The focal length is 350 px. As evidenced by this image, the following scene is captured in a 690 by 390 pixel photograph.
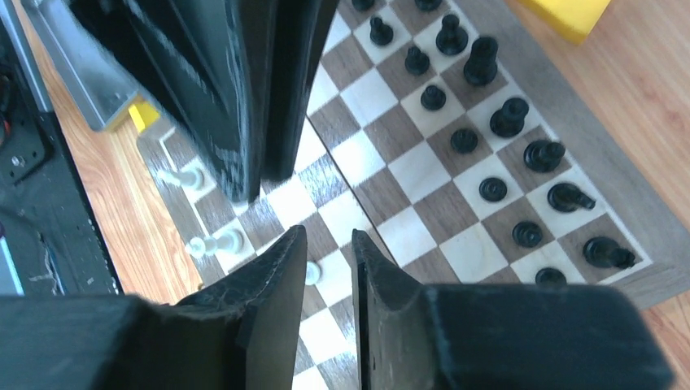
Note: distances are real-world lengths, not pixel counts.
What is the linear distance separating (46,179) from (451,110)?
1.359 feet

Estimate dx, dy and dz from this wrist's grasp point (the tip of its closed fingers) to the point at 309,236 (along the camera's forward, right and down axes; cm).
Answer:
(9.9, -1.7, 1.3)

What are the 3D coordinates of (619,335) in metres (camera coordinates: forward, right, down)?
(0.031, 0.025, 0.013)

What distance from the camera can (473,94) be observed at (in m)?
0.22

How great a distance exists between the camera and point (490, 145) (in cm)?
21.3

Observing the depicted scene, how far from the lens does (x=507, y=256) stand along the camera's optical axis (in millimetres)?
208

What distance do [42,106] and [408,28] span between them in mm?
398

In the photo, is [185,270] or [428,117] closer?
[428,117]

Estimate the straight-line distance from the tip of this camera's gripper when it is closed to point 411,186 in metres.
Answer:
0.10

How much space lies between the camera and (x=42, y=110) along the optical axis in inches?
14.81

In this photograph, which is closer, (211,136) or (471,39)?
(211,136)

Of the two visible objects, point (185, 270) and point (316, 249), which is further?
point (185, 270)

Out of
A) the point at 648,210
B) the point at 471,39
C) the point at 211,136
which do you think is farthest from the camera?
the point at 471,39

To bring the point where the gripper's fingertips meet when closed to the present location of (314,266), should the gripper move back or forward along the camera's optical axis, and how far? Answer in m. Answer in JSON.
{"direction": "forward", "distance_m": 0.093}

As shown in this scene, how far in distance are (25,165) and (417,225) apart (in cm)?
41.6

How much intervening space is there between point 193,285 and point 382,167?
20.3cm

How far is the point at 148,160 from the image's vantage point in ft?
0.98

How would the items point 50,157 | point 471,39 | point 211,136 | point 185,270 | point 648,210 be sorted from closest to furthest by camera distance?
1. point 211,136
2. point 648,210
3. point 471,39
4. point 185,270
5. point 50,157

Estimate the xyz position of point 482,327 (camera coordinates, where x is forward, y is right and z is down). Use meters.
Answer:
(0.032, 0.013, 0.012)

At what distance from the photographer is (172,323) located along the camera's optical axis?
0.04 metres

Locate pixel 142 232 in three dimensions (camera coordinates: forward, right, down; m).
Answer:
(0.330, -0.189, 0.038)

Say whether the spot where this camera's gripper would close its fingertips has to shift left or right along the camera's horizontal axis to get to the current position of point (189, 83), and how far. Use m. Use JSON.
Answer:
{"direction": "left", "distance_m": 0.042}

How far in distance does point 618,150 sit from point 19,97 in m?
0.54

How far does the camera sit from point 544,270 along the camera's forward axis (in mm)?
197

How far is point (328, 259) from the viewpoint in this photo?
0.800 feet

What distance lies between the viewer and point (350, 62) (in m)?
0.24

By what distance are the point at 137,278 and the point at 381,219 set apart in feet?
0.82
